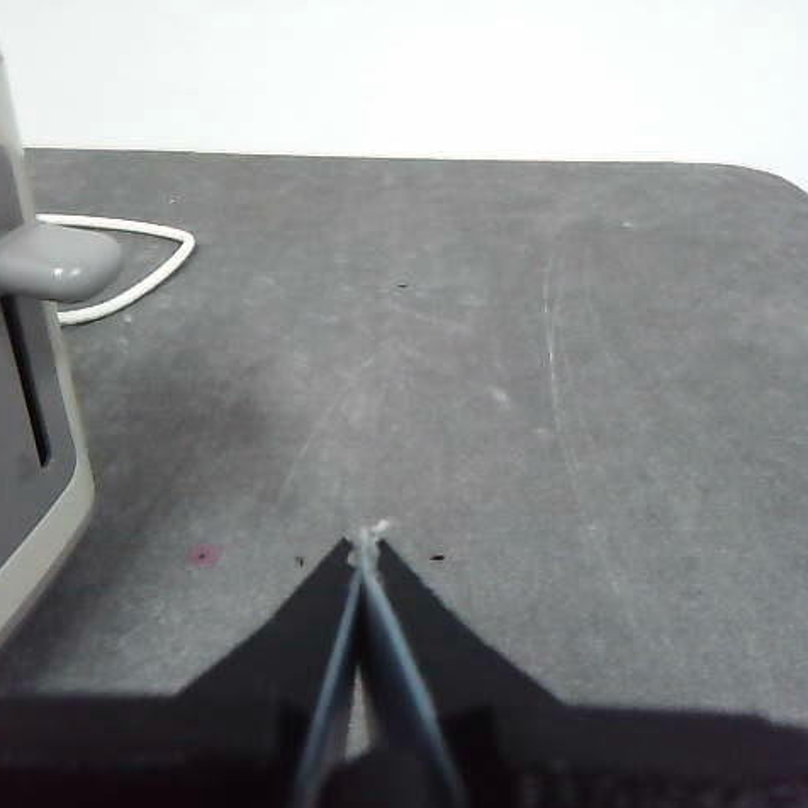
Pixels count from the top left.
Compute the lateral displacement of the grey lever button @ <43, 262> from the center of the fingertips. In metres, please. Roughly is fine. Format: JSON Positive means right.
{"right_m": -0.08}
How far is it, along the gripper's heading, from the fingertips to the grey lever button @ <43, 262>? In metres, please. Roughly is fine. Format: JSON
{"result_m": 0.08}
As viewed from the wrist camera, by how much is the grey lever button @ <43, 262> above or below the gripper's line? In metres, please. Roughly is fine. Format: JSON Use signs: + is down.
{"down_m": -0.04}
